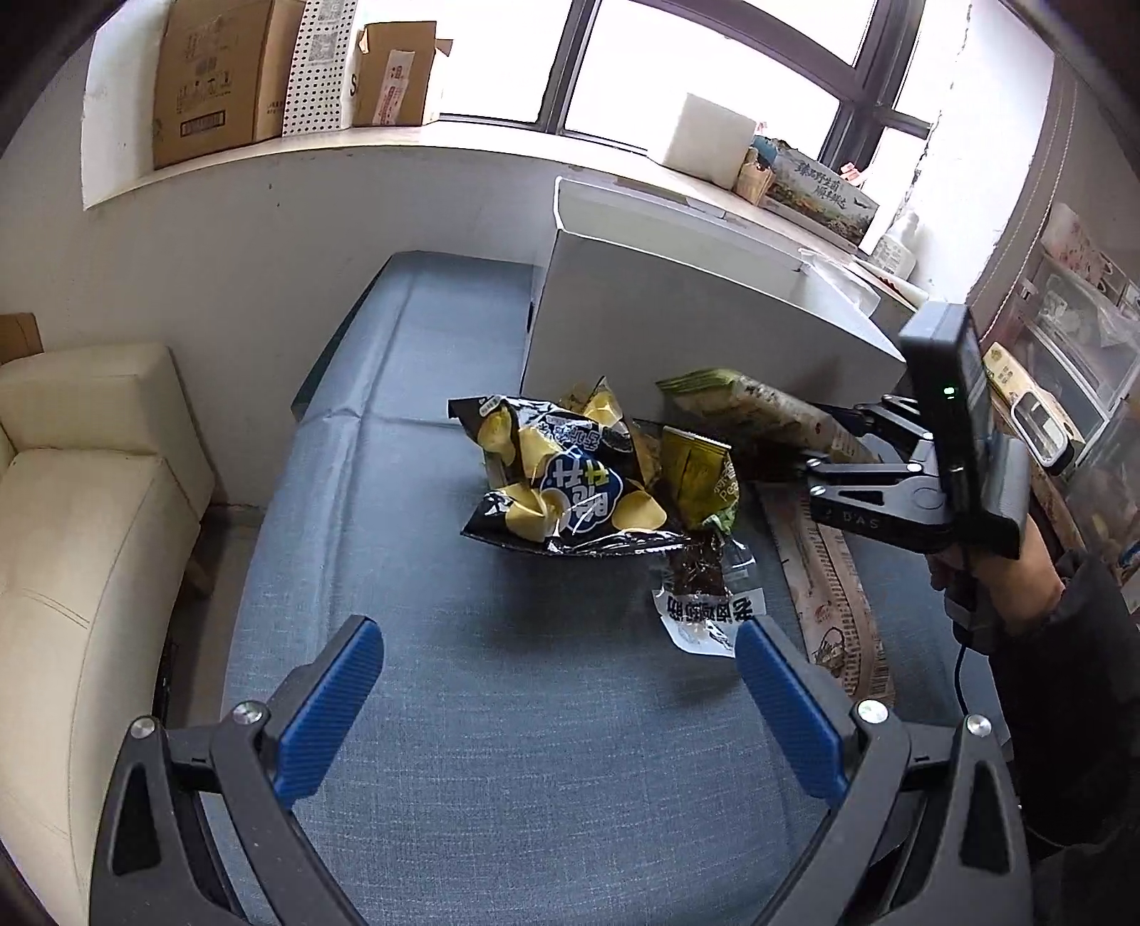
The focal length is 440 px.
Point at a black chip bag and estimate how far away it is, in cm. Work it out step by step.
Position in the image: (568, 477)
Opposite edges: (558, 404), (576, 555)
Size in the image = √((576 - 558)² + (555 - 404)²) = 152 px
Physical size ≈ 6.9 cm
Distance = focal length × physical size / size in the image = 440 × 6.9 / 152 = 20.0 cm
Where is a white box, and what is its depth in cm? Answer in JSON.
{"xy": [655, 290], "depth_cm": 22.6}
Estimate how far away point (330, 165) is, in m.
0.324
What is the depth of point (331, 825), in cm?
11.4
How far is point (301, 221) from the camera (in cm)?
36.5
